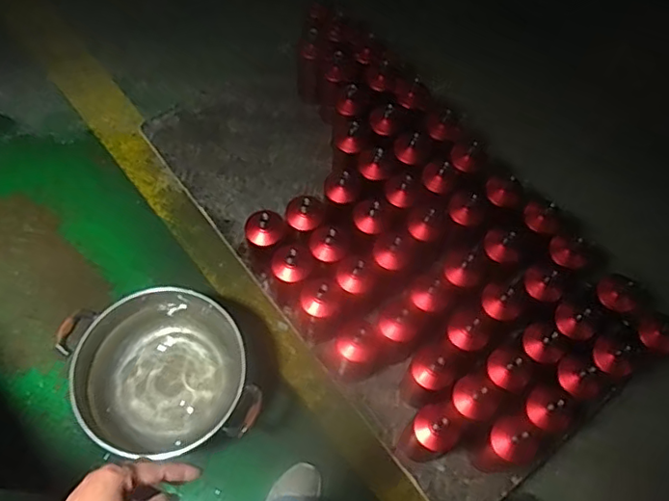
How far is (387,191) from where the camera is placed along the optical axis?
4.073 feet

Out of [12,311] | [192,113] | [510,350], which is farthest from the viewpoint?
[192,113]

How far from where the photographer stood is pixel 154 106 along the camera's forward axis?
1712mm

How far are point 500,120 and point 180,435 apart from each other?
3.833 feet

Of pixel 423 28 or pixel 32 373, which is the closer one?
pixel 32 373

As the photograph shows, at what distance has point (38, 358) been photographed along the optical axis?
131.4 centimetres

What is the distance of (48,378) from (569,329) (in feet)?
3.662

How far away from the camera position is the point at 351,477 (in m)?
1.244

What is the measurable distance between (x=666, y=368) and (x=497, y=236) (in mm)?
461

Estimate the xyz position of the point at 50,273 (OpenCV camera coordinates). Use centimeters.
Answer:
(-68.3, 5.4, 138.8)

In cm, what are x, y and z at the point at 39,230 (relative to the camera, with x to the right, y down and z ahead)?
(-73.0, -4.9, 142.6)

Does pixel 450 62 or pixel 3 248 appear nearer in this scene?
pixel 3 248

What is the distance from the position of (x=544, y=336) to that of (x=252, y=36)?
1.073 metres

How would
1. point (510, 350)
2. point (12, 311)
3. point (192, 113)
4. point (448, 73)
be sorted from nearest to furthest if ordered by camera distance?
1. point (510, 350)
2. point (12, 311)
3. point (192, 113)
4. point (448, 73)

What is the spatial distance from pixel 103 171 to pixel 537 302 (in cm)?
113.5

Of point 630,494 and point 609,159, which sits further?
point 609,159

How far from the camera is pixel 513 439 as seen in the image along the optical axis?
3.267ft

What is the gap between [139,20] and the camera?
1.647m

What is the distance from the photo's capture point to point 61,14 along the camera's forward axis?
1.541m

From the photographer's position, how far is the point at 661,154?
137.3 centimetres

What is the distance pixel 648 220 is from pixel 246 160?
101.2 centimetres

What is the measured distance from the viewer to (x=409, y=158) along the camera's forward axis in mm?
1242

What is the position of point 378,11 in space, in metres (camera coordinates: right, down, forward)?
(0.123, -0.674, 1.625)
